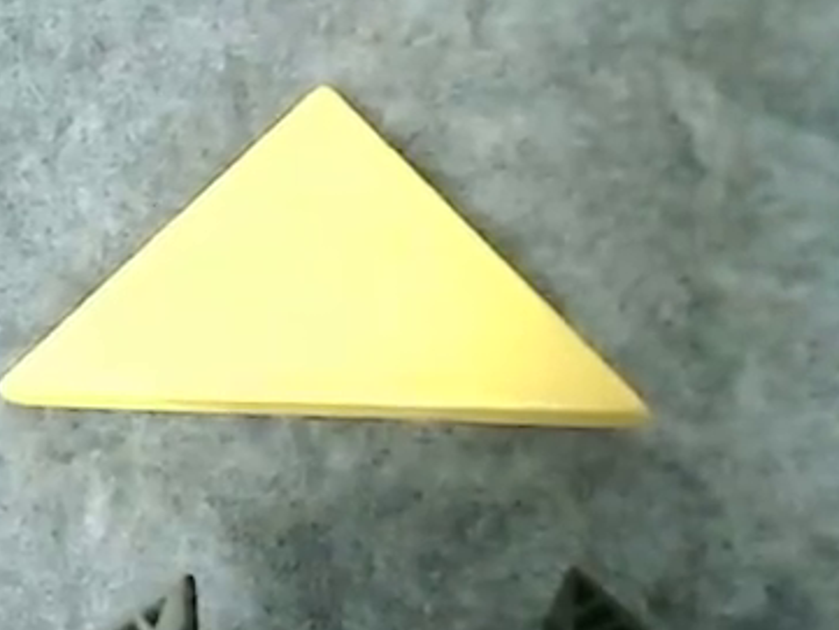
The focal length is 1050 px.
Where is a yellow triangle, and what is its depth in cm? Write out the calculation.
Location: (317, 289)
Edge pixels: (322, 414), (334, 88)
Size in pixels = √((334 - 322)² + (414 - 88)²) = 326 px
Real size ≈ 4.4 cm
Distance from the camera = focal length · real size / size in pixels = 1050 · 4.4 / 326 = 14.2 cm
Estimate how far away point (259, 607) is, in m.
0.14
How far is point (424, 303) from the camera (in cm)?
13.2
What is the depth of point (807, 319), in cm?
12.7
